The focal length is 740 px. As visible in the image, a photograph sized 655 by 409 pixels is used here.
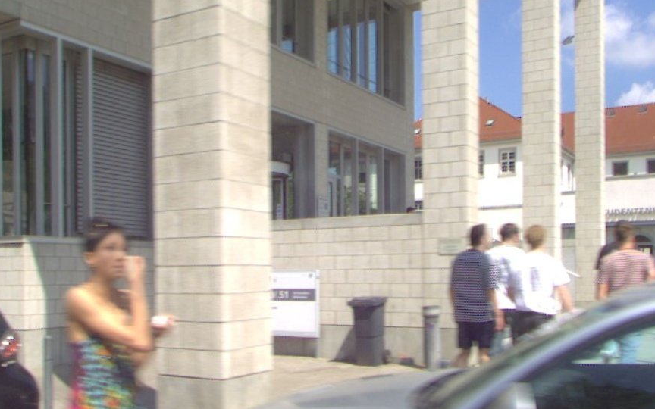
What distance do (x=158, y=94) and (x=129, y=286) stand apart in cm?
302

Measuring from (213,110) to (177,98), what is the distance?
0.37m

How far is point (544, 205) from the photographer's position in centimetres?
1508

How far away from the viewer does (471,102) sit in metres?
10.4

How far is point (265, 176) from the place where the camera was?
5829 mm

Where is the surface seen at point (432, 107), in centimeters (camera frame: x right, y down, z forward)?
(144, -128, 1057)

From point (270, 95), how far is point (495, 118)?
2308 inches

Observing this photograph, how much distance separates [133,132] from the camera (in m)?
12.7

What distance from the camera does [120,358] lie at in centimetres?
290

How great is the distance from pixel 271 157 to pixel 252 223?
1.85ft

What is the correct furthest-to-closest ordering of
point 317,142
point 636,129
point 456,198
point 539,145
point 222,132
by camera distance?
point 636,129 > point 317,142 > point 539,145 > point 456,198 > point 222,132

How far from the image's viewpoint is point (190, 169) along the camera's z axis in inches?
217

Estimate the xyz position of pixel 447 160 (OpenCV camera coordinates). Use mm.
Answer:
(1629, -572, 10386)

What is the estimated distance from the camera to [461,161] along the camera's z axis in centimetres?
1032

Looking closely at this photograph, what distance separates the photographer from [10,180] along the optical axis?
12723 mm

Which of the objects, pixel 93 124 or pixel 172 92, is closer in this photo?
pixel 172 92

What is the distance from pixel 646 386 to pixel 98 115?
10177mm

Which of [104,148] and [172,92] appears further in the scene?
[104,148]

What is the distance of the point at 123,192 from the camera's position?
1241 cm

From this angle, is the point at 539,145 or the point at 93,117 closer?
the point at 93,117

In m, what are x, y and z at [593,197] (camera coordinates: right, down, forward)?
(6.91, -0.16, 19.86)

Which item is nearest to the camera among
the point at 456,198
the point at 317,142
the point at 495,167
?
the point at 456,198

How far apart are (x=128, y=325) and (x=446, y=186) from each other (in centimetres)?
790
